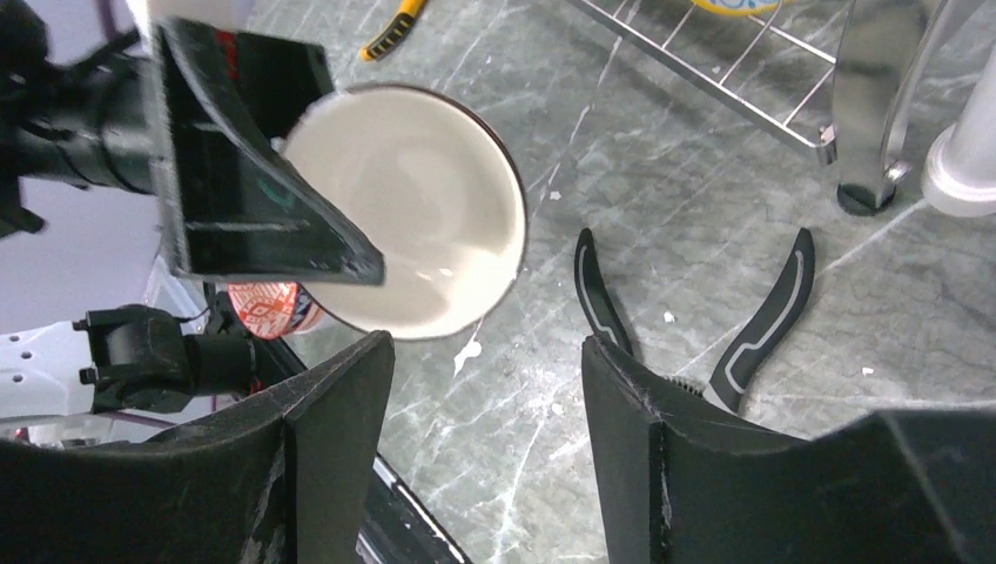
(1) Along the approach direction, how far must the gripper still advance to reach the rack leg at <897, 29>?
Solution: 4.4 cm
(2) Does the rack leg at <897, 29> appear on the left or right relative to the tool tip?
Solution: right
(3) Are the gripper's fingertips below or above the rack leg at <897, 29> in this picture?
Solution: below
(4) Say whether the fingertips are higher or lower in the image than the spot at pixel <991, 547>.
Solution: higher
